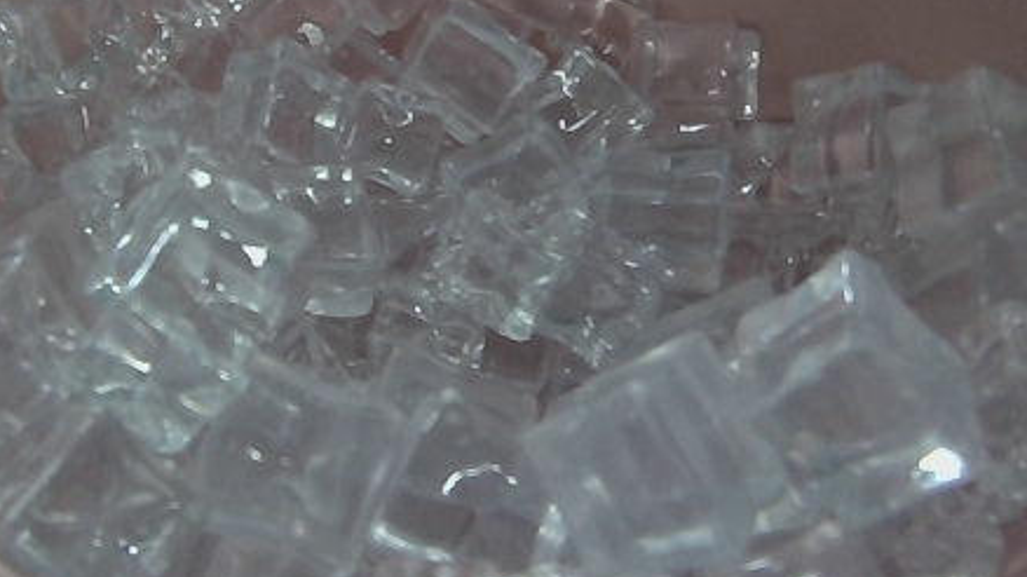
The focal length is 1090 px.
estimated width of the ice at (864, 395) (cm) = 2.7
